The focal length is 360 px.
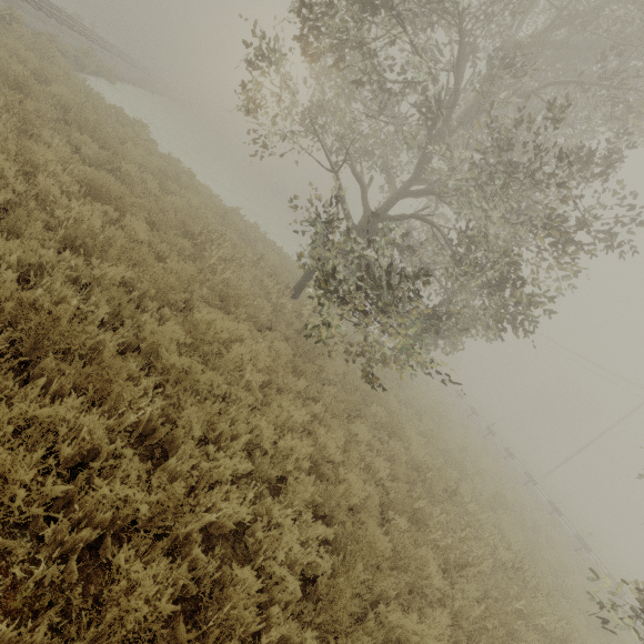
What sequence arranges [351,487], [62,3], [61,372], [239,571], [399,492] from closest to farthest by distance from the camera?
[239,571]
[61,372]
[351,487]
[399,492]
[62,3]

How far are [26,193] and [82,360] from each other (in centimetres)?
338

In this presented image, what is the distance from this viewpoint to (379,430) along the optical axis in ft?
30.4

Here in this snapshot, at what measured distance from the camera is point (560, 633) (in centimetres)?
685

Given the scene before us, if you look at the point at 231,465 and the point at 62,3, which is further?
the point at 62,3

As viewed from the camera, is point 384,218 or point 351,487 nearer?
point 351,487

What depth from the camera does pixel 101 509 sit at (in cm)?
286

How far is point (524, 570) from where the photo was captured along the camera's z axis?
8.44 metres

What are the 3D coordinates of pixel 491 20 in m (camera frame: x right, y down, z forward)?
(4.23, -7.49, 8.94)

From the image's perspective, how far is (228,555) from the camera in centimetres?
361

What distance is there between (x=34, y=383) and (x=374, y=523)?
15.0ft

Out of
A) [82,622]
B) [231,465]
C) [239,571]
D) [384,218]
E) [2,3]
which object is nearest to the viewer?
[82,622]

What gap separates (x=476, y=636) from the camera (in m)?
5.31

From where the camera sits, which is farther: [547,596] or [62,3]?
[62,3]

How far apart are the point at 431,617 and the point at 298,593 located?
7.70 feet

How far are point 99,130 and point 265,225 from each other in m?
18.5

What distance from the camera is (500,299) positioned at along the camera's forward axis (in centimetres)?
855

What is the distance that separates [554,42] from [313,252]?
390 inches

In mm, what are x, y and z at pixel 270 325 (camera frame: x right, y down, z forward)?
(-1394, 121, 9747)

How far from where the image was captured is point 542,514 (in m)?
16.0

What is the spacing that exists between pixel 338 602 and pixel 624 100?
38.0ft

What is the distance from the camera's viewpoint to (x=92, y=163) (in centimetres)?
841

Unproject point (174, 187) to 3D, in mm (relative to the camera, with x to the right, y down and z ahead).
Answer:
(-4714, -4321, 11731)
